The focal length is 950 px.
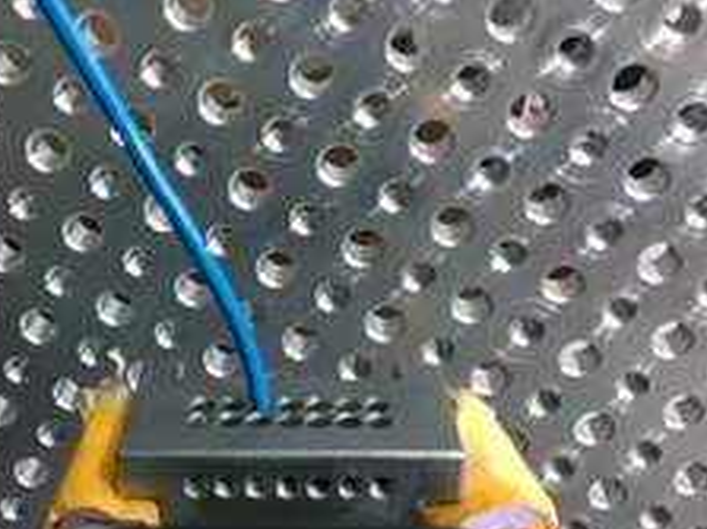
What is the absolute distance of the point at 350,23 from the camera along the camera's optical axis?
19.2 centimetres

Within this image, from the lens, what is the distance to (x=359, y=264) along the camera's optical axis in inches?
8.50

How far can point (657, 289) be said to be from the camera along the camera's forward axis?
21.7 cm

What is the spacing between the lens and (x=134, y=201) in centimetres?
20.9

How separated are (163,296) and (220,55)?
2.29 inches

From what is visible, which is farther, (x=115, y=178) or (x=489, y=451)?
(x=115, y=178)

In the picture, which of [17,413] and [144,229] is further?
[17,413]

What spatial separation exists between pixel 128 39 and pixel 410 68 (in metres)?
0.058

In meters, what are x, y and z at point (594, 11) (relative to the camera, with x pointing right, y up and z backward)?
(0.046, 0.049, -0.191)

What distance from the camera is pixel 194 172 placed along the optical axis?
207mm

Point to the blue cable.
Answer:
[128,144]

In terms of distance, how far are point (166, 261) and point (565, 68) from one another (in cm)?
9.5

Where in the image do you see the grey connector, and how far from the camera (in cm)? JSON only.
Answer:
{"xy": [296, 441], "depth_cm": 11.4}

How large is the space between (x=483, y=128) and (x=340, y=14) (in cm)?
3.8

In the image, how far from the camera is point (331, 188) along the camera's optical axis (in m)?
0.207

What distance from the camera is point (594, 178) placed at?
0.675 feet

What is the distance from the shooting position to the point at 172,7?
0.191 metres

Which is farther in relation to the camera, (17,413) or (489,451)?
(17,413)

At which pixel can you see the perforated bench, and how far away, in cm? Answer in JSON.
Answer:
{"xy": [673, 210], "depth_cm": 20.9}

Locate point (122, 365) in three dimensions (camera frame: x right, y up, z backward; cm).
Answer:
(-5.6, -2.5, -22.8)
